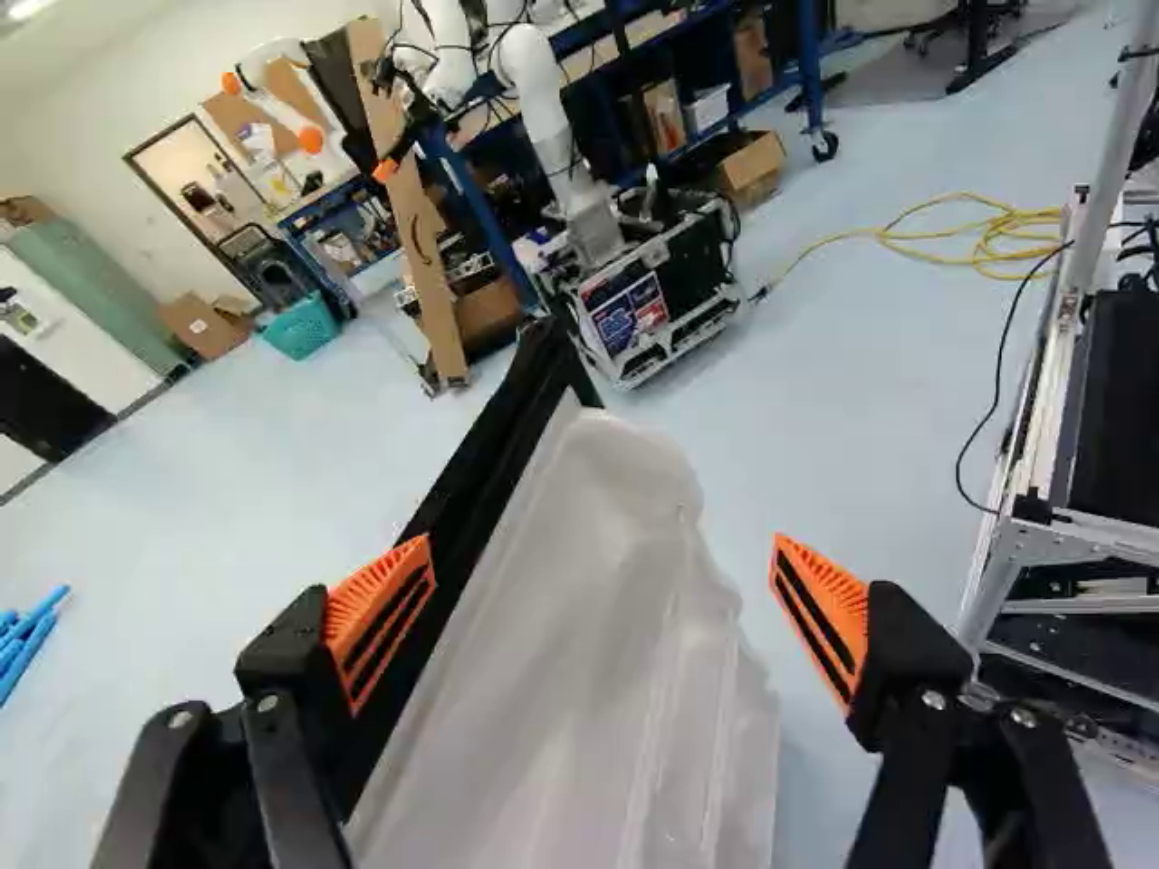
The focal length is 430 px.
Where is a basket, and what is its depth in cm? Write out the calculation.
Position in the image: (303, 326)
Endpoints: (275, 347), (328, 311)
Size in the image = √((328 − 275)² + (347 − 311)²) = 64 px
Real size ≈ 48.7 cm
Distance from the camera = focal length × real size / size in the image = 430 × 48.7 / 64 = 327.2 cm
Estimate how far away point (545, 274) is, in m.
1.372
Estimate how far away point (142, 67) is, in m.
4.273
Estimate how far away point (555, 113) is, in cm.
115.4
